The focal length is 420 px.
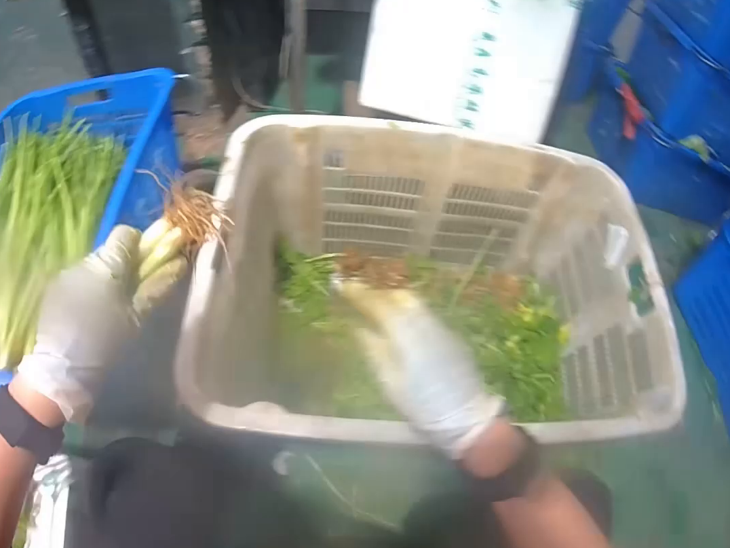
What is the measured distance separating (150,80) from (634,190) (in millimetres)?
1217

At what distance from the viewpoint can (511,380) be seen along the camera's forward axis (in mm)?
740

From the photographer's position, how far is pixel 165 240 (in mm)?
261

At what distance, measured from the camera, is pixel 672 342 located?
1.596 feet

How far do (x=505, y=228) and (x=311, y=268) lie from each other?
1.375 ft

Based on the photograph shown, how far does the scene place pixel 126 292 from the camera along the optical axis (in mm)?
244

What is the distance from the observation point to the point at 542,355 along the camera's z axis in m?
0.766

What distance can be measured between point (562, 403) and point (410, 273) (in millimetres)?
436

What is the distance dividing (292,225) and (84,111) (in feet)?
1.635

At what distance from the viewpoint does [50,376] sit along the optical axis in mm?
195

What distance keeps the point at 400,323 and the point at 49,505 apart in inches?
17.20

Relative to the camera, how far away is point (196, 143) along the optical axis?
1.101 m

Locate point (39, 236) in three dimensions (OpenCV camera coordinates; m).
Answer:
(-0.517, -0.074, 0.518)

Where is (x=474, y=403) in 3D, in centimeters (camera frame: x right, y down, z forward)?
(8.2, 9.3, 28.9)

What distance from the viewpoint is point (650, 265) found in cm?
56.7

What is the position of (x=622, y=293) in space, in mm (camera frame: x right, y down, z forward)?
(448, 22, 622)

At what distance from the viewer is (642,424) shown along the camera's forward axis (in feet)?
1.396
